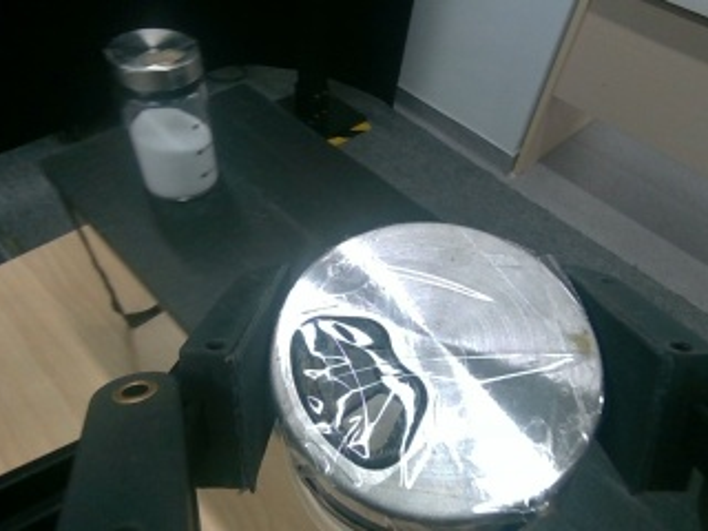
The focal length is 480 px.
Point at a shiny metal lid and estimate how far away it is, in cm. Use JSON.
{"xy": [153, 56], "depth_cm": 35.1}
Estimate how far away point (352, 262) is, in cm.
9.2
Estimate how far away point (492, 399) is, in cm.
7.8
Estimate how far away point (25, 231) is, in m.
1.456
